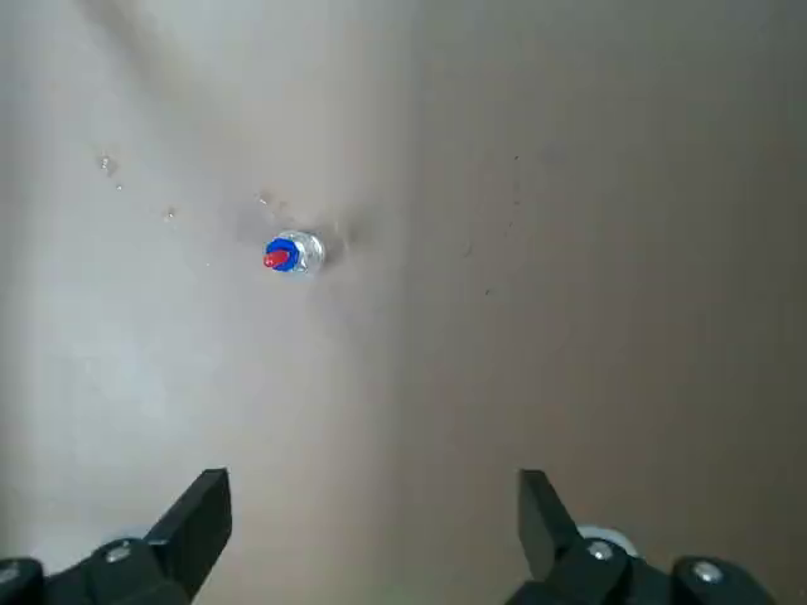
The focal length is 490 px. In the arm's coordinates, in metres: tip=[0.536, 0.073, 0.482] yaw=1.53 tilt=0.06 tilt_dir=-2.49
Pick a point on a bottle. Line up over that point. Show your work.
Bottle: pixel (295, 251)
Where the gripper would land: (413, 320)
Offset right in the picture ≈ -0.123 m
Offset up in the picture ≈ 0.086 m
Picture right, in the arm's axes = (cos(yaw), sin(yaw)) = (cos(1.53), sin(1.53)) = (0.041, 0.999)
Picture up, in the arm's axes = (-sin(yaw), cos(yaw)) = (-0.999, 0.041)
Move = offset right * picture right + offset up * picture up = -0.123 * (0.041, 0.999) + 0.086 * (-0.999, 0.041) = (-0.091, -0.119) m
Goal = tip + move = (0.536, 0.073) + (-0.091, -0.119) = (0.445, -0.046) m
Distance to move = sqrt((-0.091)^2 + (-0.119)^2) = 0.150 m
Lined up already (within 0.02 m)? 0.150 >= 0.02, so no
